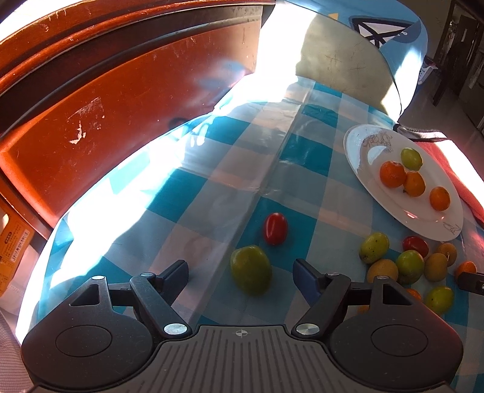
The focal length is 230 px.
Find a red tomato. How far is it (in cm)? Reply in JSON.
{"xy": [275, 228], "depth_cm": 17.2}
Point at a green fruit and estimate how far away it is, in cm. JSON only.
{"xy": [250, 270], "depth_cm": 14.4}
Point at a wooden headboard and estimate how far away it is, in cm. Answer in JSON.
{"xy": [121, 100], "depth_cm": 15.6}
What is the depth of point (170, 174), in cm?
21.5
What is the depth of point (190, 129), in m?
0.260
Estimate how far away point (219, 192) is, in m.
0.206
